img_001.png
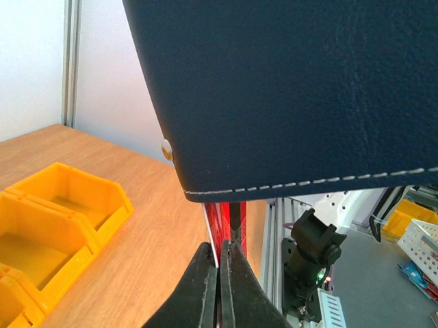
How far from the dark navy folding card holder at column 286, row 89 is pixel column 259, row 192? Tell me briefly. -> approx 3 centimetres
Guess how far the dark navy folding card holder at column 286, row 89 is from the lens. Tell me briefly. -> That's 7 centimetres.
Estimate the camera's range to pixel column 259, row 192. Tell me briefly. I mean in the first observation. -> 8 centimetres.
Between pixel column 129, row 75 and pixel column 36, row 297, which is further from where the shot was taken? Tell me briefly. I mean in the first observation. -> Probably pixel column 129, row 75.
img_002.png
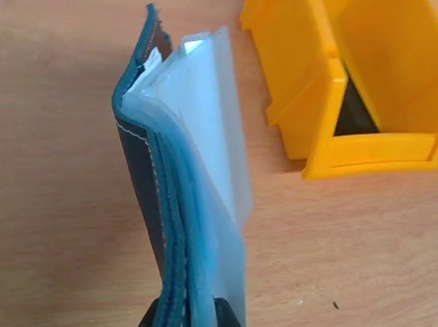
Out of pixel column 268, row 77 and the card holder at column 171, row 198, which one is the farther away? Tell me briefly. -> Pixel column 268, row 77, by depth.
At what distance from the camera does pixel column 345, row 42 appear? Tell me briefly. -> Approximately 36 centimetres.
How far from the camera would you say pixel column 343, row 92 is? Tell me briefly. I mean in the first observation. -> Pixel column 343, row 92 sits about 7 centimetres away.
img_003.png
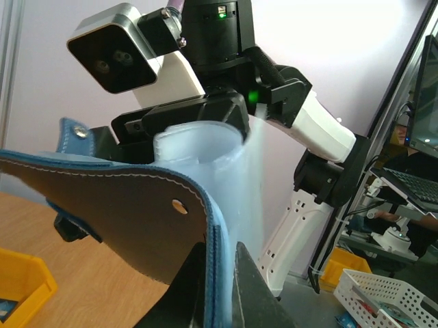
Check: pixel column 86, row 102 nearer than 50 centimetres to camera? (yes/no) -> no
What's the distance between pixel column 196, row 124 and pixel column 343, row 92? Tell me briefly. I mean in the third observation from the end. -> About 4 centimetres.
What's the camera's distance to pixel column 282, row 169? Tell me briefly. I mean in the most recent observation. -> I'd estimate 76 centimetres.
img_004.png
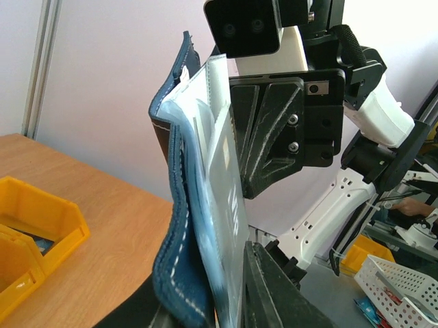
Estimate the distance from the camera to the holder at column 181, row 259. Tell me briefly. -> The depth is 7 centimetres.
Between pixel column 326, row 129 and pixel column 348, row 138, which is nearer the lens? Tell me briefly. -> Pixel column 326, row 129.
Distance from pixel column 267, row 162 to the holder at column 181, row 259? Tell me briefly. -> roughly 12 centimetres
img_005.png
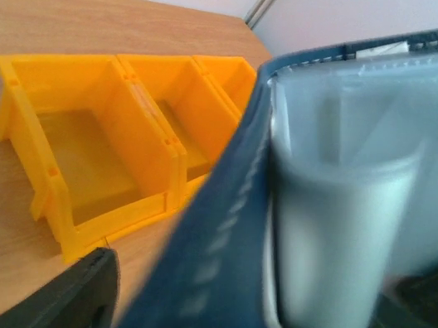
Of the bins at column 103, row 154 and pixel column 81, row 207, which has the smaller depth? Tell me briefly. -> Pixel column 81, row 207, by the look of it.
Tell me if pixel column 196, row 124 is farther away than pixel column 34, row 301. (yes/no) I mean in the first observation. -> no
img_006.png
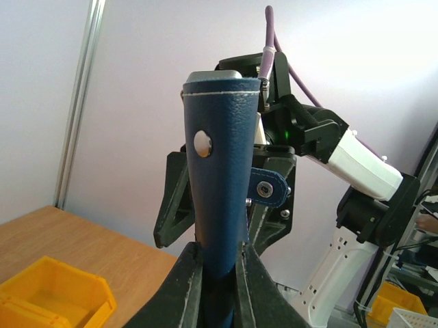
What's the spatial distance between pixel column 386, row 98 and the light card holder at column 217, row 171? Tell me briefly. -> Roughly 78 centimetres in a straight line.
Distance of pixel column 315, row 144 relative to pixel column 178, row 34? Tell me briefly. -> That's roughly 61 centimetres.
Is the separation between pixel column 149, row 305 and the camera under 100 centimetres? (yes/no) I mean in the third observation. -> yes
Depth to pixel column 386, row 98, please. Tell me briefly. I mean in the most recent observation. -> About 69 centimetres.
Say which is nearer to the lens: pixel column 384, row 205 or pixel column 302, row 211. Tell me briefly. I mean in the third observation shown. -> pixel column 302, row 211
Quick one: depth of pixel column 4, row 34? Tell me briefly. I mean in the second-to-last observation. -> 38 centimetres or so.
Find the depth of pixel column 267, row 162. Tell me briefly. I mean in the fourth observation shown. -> It's about 17 centimetres away.
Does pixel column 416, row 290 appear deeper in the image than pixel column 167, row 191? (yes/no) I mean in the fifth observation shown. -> no
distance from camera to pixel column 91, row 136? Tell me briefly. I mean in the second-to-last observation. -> Estimated at 36 centimetres.
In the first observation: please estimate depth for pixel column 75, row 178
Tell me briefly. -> It's about 53 centimetres away.
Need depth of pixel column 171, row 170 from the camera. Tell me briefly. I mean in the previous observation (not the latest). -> I'd say 31 centimetres.
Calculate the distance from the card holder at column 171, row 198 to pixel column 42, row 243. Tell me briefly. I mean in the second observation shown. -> Just about 14 centimetres.
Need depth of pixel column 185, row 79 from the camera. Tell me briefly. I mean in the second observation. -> Approximately 12 centimetres.
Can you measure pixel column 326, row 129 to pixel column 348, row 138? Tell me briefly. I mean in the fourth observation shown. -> About 58 centimetres, straight-line.
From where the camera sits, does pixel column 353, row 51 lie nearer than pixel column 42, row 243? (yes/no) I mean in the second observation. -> no
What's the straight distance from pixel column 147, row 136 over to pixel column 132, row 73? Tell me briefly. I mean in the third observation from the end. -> Looks like 18 centimetres.
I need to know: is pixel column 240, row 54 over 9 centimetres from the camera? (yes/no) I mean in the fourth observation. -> yes
